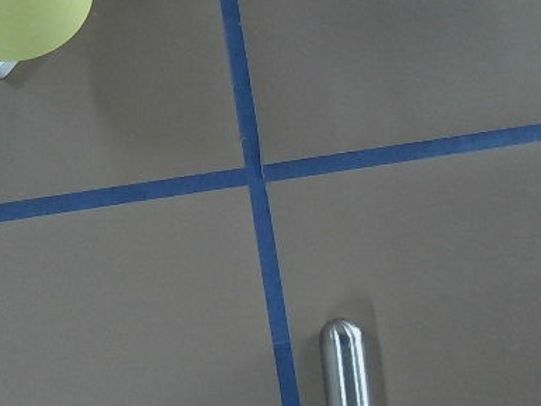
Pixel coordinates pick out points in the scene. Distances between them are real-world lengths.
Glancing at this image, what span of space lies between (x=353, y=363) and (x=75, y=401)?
0.488 feet

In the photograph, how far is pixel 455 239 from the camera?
0.363 m

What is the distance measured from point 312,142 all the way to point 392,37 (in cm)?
7.4

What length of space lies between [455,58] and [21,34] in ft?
0.755

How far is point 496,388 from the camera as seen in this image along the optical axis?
35.9 cm

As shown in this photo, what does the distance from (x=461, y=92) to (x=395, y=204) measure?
73 mm

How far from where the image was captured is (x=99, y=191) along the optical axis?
348 mm

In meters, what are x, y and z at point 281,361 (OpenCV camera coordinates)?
(0.006, 0.086, 0.350)

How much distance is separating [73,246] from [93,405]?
3.35 inches

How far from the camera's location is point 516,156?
14.53 inches

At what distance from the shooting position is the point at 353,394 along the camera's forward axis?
1.123ft

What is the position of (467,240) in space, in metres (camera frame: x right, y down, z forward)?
(0.108, 0.021, 0.364)

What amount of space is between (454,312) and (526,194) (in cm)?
7.7

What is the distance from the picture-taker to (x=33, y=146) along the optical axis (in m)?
0.347

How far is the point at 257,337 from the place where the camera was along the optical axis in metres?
0.350

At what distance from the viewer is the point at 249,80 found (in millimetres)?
359

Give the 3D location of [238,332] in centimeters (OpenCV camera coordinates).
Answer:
(-1.7, 7.0, 35.0)

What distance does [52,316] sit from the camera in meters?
0.342
